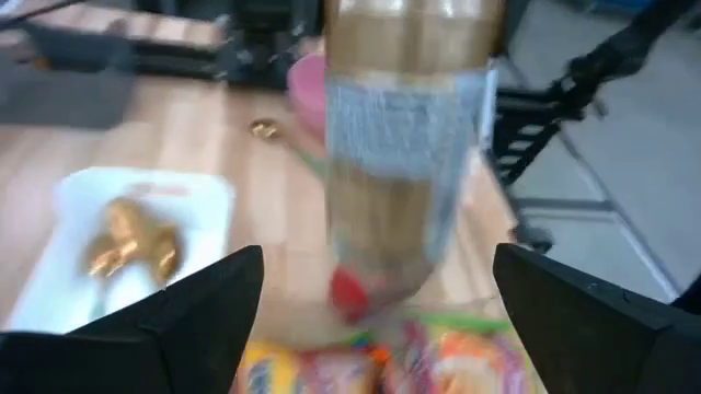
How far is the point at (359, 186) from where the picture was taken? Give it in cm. Approx. 12.8 centimetres
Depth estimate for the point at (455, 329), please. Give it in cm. Approx. 24.6 centimetres
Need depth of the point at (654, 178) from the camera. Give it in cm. Approx. 206.8 centimetres
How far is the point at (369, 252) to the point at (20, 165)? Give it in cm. Approx. 45.4 centimetres
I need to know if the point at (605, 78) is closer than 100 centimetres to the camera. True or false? True
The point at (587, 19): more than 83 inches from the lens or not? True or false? True
